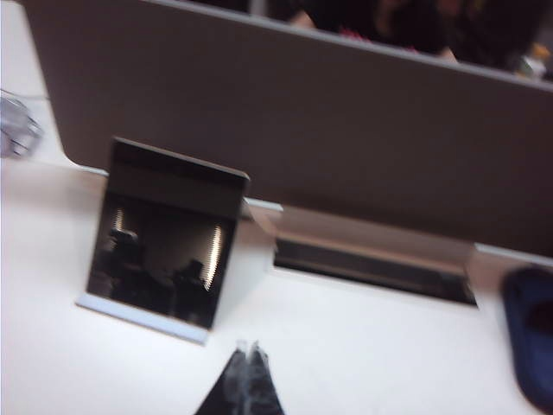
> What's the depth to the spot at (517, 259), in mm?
About 800 mm from the camera.
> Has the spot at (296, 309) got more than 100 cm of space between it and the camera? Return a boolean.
false
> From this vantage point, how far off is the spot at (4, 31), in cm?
Depth: 113.6 cm.
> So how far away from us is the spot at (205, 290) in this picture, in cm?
Close to 57.0 cm.
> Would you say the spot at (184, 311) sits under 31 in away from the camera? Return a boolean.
true
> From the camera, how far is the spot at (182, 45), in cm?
Roughly 54.3 cm.
